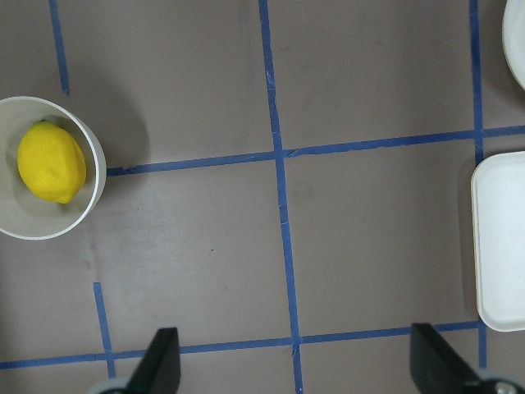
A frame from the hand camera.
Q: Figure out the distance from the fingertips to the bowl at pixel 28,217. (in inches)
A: 15.7 inches
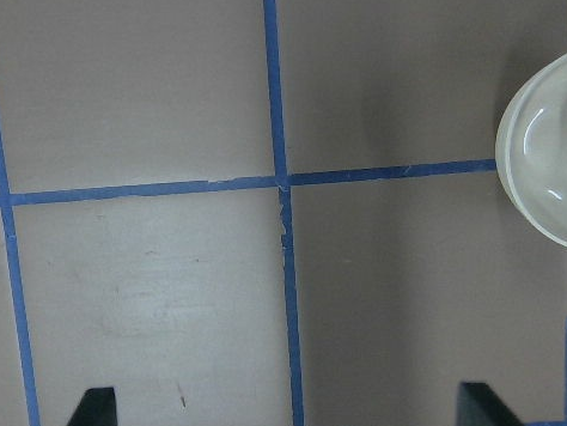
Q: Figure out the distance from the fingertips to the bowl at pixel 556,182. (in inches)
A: 15.6 inches
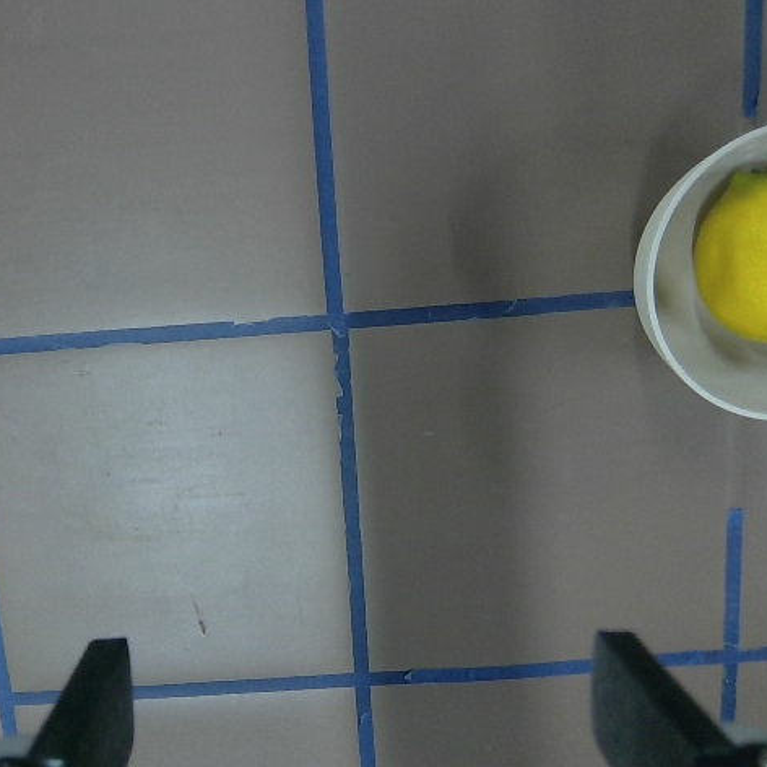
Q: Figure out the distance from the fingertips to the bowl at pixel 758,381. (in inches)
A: 14.5 inches
